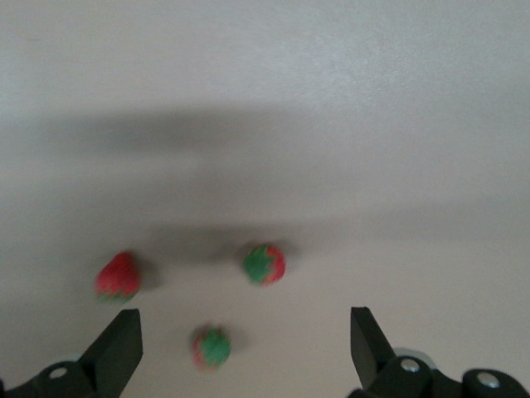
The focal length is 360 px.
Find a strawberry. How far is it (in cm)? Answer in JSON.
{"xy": [117, 280], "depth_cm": 25.5}
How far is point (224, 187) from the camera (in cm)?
26.9
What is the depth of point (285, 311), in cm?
29.8
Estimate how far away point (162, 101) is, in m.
0.25
